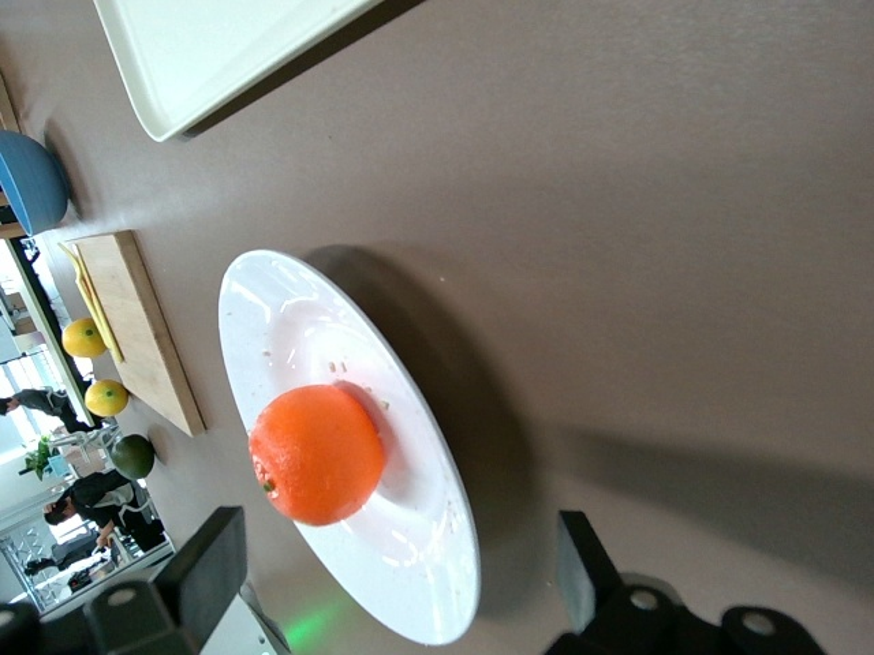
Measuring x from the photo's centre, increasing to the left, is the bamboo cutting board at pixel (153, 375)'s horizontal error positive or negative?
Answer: positive
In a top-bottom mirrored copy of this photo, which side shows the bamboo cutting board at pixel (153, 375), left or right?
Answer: left
